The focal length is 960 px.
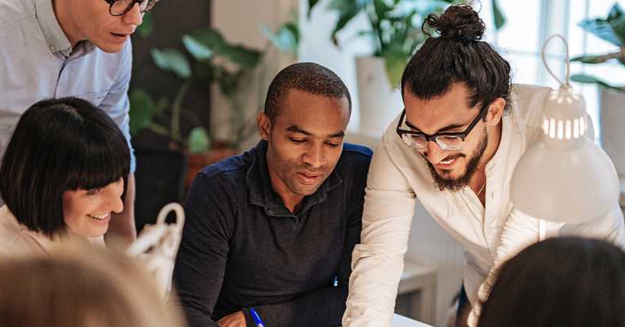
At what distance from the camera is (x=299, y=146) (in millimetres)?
2140

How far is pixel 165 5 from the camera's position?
14.3ft

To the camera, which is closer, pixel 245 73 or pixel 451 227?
pixel 451 227

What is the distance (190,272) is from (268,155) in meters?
0.33

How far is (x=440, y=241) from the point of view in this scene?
348 cm

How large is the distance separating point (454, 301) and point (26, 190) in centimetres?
179

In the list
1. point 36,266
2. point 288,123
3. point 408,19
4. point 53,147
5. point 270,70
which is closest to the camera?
point 36,266

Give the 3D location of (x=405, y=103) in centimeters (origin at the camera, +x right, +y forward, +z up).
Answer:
(20, 204, 13)

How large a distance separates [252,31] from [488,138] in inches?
91.5

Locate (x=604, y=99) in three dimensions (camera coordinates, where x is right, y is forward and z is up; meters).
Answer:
(0.94, 3.08, 0.21)

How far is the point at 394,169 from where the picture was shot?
83.9 inches

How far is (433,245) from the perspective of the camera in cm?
350

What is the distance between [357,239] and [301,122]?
349mm

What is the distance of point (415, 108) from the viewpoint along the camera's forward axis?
78.4 inches

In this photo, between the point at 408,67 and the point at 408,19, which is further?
the point at 408,19

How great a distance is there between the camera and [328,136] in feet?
6.97

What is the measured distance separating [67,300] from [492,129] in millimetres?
1468

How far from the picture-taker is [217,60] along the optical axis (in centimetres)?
422

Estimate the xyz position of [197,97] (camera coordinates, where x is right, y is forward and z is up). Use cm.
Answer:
(-55, 454, 31)

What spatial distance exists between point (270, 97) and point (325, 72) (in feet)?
0.46

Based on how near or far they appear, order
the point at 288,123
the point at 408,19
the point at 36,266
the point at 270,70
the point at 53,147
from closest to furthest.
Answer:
1. the point at 36,266
2. the point at 53,147
3. the point at 288,123
4. the point at 408,19
5. the point at 270,70

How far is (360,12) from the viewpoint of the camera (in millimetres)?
3813
